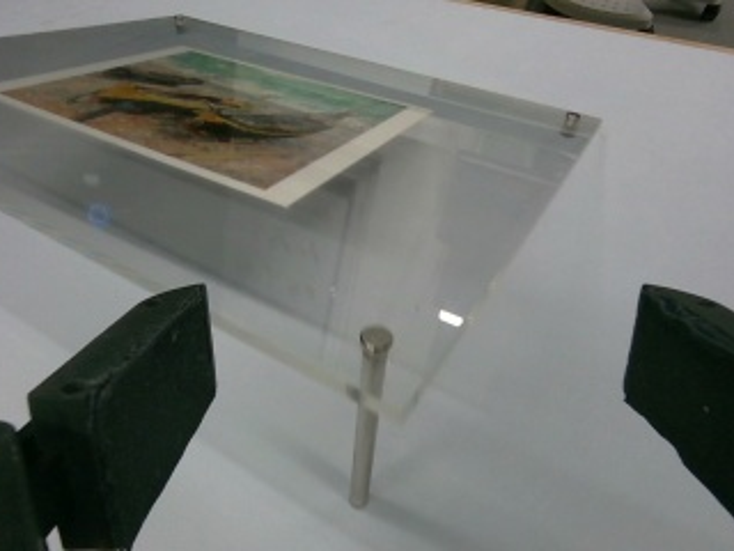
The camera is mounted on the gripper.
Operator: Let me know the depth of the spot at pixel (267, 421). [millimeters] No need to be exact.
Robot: 176
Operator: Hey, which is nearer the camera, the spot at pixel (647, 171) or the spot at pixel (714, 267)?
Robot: spot at pixel (714, 267)
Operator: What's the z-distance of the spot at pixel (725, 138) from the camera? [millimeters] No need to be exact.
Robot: 270
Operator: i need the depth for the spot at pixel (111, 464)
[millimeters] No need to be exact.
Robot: 64
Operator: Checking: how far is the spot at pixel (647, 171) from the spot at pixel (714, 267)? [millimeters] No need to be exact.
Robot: 67
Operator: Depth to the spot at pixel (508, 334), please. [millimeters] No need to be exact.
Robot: 195
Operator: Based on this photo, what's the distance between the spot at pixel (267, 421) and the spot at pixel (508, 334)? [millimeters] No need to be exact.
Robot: 97
